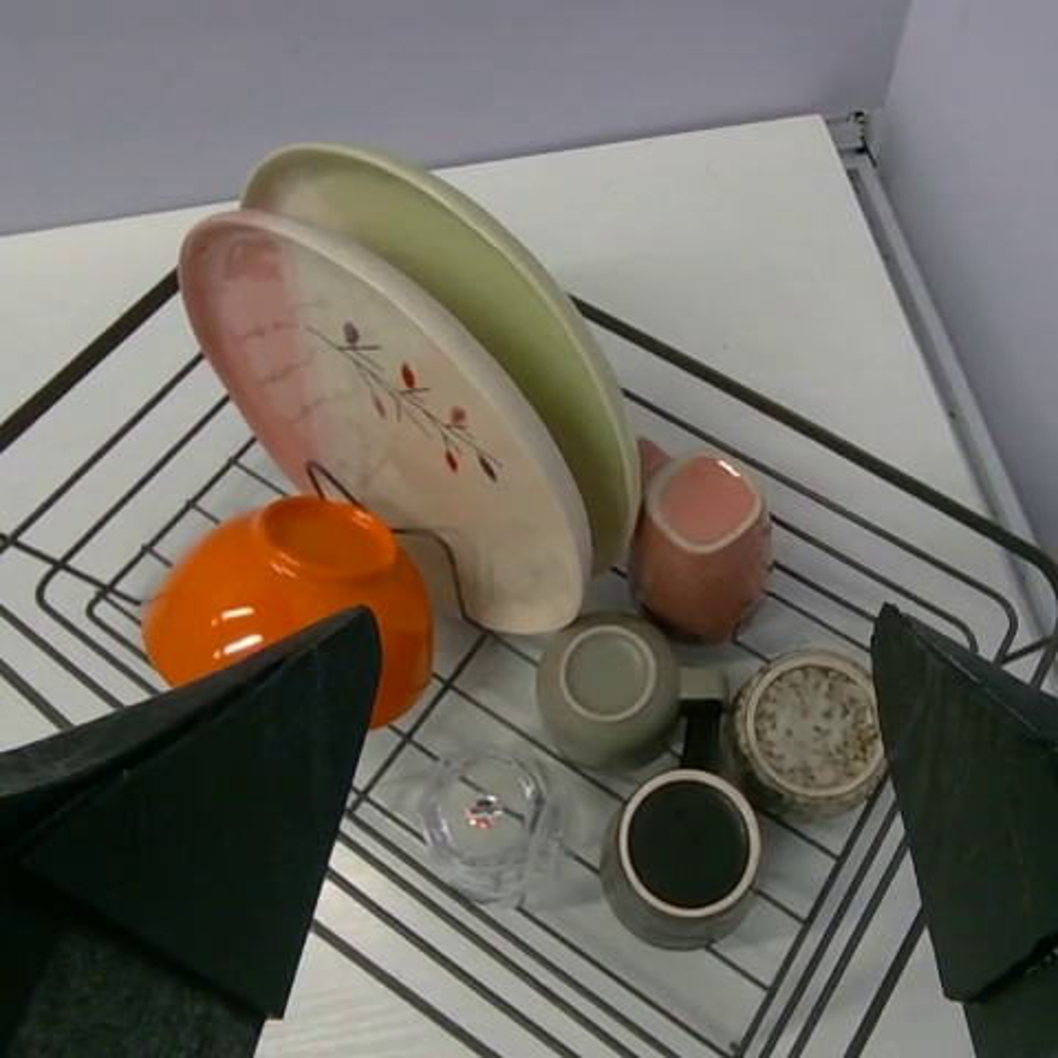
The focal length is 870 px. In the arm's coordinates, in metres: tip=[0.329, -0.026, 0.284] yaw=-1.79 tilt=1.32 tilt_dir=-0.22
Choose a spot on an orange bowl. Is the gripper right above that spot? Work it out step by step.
Orange bowl: at (298, 560)
Going straight down, the gripper lands at: (649, 787)
Offset right in the picture ≈ -0.131 m
Offset up in the picture ≈ 0.078 m
Picture right, in the arm's axes = (cos(yaw), sin(yaw)) = (cos(-1.79), sin(-1.79)) = (-0.217, -0.976)
Picture up, in the arm's axes = (-sin(yaw), cos(yaw)) = (0.976, -0.217)
Move = offset right × picture right + offset up × picture up = -0.131 × (-0.217, -0.976) + 0.078 × (0.976, -0.217) = (0.105, 0.111) m
Target = tip + move = (0.329, -0.026) + (0.105, 0.111) = (0.434, 0.085) m
Length of the move = √(0.105² + 0.111²) = 0.153 m
Lined up (within 0.02 m)? 0.153 ≥ 0.02, so no
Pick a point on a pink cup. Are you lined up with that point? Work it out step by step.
Pink cup: at (702, 549)
Going straight down, the gripper lands at: (649, 787)
Offset right in the picture ≈ 0.020 m
Offset up in the picture ≈ 0.085 m
Picture right, in the arm's axes = (cos(yaw), sin(yaw)) = (cos(-1.79), sin(-1.79)) = (-0.217, -0.976)
Picture up, in the arm's axes = (-sin(yaw), cos(yaw)) = (0.976, -0.217)
Move = offset right × picture right + offset up × picture up = 0.020 × (-0.217, -0.976) + 0.085 × (0.976, -0.217) = (0.079, -0.038) m
Target = tip + move = (0.329, -0.026) + (0.079, -0.038) = (0.408, -0.064) m
Length of the move = √(0.079² + (-0.038)²) = 0.088 m
Lined up (within 0.02 m)? 0.088 ≥ 0.02, so no
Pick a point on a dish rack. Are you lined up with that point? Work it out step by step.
Dish rack: at (69, 512)
Going straight down, the gripper lands at: (649, 787)
Offset right in the picture ≈ -0.316 m
Offset up in the picture ≈ 0.155 m
Picture right, in the arm's axes = (cos(yaw), sin(yaw)) = (cos(-1.79), sin(-1.79)) = (-0.217, -0.976)
Picture up, in the arm's axes = (-sin(yaw), cos(yaw)) = (0.976, -0.217)
Move = offset right × picture right + offset up × picture up = -0.316 × (-0.217, -0.976) + 0.155 × (0.976, -0.217) = (0.220, 0.275) m
Target = tip + move = (0.329, -0.026) + (0.220, 0.275) = (0.549, 0.249) m
Length of the move = √(0.220² + 0.275²) = 0.352 m
Lined up (within 0.02 m)? 0.352 ≥ 0.02, so no
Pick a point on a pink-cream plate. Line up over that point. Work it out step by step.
Pink-cream plate: at (362, 386)
Going straight down, the gripper lands at: (649, 787)
Offset right in the picture ≈ -0.109 m
Offset up in the picture ≈ 0.140 m
Picture right, in the arm's axes = (cos(yaw), sin(yaw)) = (cos(-1.79), sin(-1.79)) = (-0.217, -0.976)
Picture up, in the arm's axes = (-sin(yaw), cos(yaw)) = (0.976, -0.217)
Move = offset right × picture right + offset up × picture up = -0.109 × (-0.217, -0.976) + 0.140 × (0.976, -0.217) = (0.160, 0.076) m
Target = tip + move = (0.329, -0.026) + (0.160, 0.076) = (0.489, 0.050) m
Length of the move = √(0.160² + 0.076²) = 0.177 m
Already lined up (within 0.02 m)? 0.177 ≥ 0.02, so no
